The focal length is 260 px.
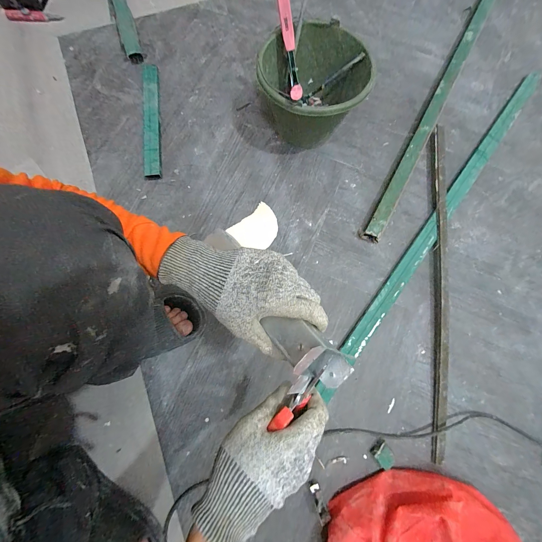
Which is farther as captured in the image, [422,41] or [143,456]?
[422,41]

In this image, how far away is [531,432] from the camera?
1.761 feet

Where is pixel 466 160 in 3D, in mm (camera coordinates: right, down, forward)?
(524, -297, 688)

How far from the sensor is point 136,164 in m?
0.677

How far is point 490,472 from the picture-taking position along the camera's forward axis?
523mm

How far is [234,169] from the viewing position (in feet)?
2.231

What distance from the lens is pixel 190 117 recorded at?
2.348 ft

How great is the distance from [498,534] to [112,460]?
72.2 centimetres

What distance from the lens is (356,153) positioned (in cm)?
69.9

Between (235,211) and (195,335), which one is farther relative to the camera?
(235,211)

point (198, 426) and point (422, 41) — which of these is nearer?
point (198, 426)

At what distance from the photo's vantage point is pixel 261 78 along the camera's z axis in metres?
0.534

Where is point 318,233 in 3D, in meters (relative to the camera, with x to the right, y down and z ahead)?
(0.117, -0.092, 0.636)

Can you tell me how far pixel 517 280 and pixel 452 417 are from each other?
1.182 feet

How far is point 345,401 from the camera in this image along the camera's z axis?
547 millimetres

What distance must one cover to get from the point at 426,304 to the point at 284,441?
0.503 meters

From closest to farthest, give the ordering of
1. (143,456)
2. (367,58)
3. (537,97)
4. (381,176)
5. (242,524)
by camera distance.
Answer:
1. (242,524)
2. (143,456)
3. (367,58)
4. (381,176)
5. (537,97)

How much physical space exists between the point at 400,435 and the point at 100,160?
972mm

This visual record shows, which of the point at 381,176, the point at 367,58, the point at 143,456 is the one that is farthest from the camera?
the point at 381,176

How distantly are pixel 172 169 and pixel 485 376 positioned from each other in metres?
0.891

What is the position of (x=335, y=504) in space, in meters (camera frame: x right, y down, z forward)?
(0.122, 0.440, 0.484)

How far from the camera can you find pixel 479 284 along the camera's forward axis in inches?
24.00

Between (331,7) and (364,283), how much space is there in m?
0.920
